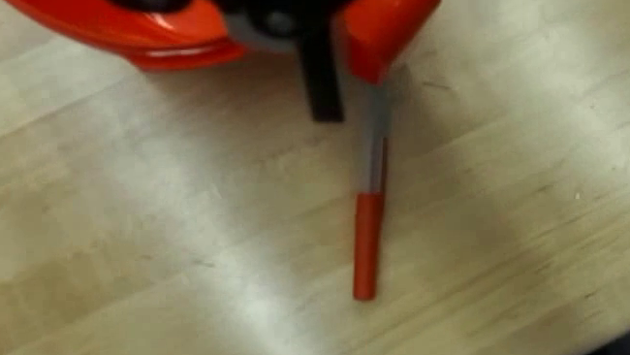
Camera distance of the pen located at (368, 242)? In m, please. I'd estimate 0.271 metres.
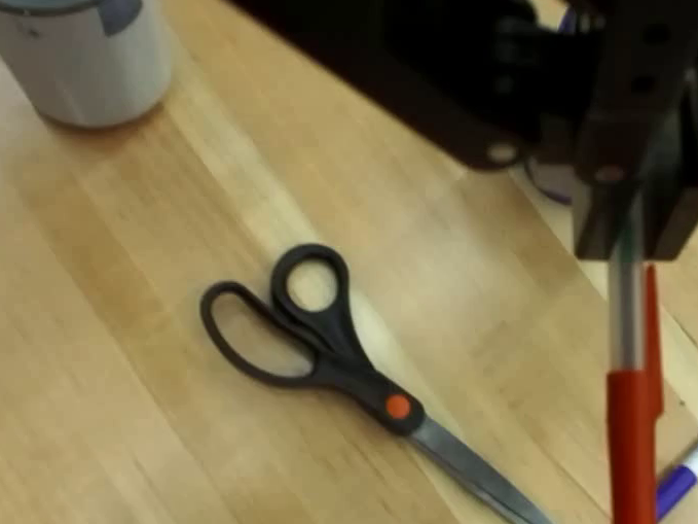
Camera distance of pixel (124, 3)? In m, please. I'd estimate 0.308 metres.
